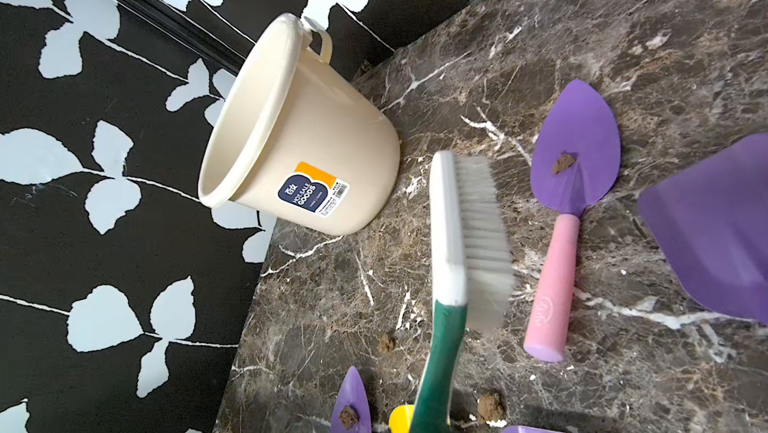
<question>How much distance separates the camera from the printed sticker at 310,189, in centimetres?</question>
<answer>39.7 centimetres</answer>
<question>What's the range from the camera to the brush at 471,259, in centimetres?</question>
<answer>12.7 centimetres</answer>
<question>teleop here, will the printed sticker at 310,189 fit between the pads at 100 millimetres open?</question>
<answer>yes</answer>
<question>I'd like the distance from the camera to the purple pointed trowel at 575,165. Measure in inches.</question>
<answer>11.5 inches</answer>
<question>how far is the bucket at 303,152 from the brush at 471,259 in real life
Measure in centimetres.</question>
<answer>29.0 centimetres</answer>
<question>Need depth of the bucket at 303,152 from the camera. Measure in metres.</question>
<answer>0.368 metres</answer>
